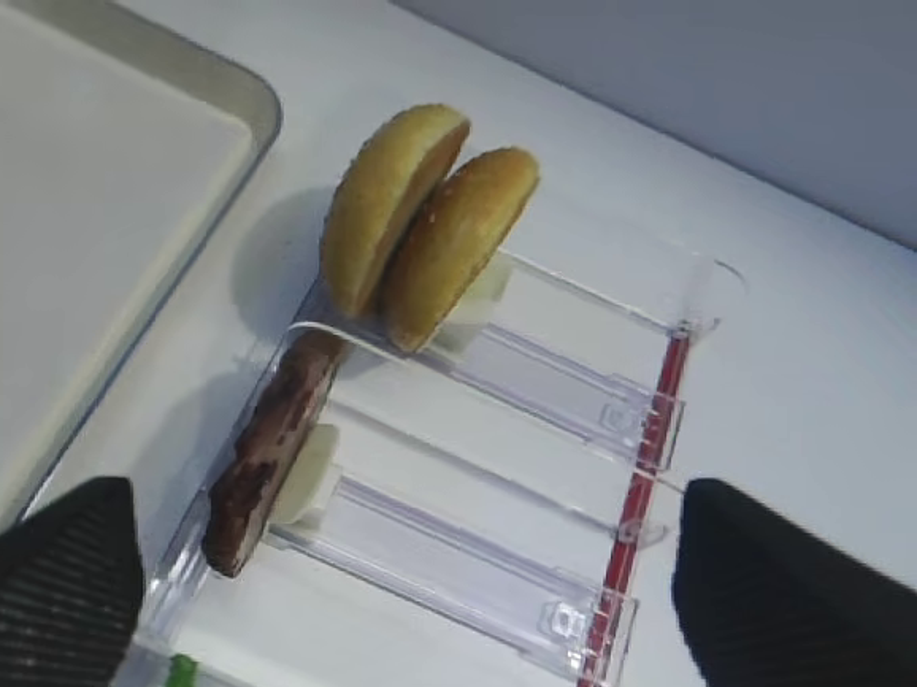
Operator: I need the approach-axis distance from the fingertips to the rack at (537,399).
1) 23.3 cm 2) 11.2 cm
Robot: 1
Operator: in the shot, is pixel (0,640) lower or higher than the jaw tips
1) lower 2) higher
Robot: 1
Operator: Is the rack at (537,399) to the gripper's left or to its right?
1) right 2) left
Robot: 1
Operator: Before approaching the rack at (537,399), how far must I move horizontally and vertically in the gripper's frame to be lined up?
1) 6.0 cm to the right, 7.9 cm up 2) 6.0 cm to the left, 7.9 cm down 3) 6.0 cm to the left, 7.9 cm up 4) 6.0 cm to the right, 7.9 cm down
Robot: 4
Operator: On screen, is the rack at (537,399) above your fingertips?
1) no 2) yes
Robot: 2
